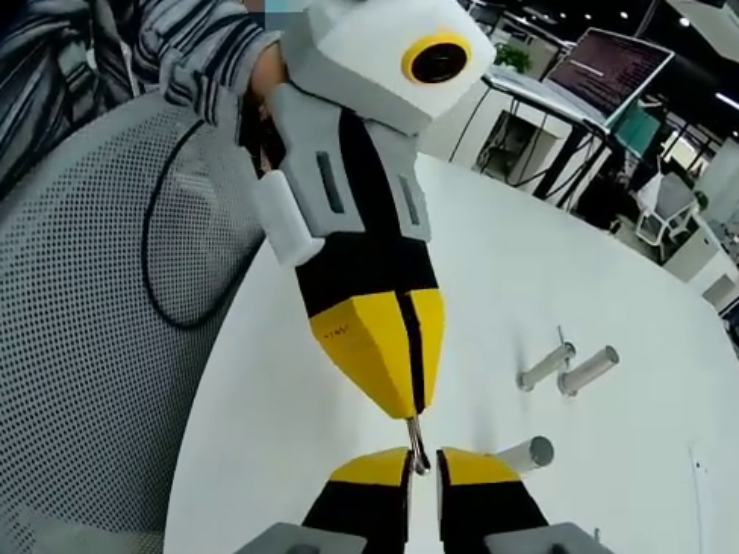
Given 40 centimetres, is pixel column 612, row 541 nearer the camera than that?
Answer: yep
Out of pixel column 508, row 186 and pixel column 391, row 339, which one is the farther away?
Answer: pixel column 508, row 186
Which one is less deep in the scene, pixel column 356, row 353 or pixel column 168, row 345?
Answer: pixel column 356, row 353
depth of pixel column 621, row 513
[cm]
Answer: 16.3 centimetres
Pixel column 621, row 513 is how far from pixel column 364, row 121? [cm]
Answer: 37.1 centimetres
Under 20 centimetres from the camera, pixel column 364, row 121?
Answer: yep
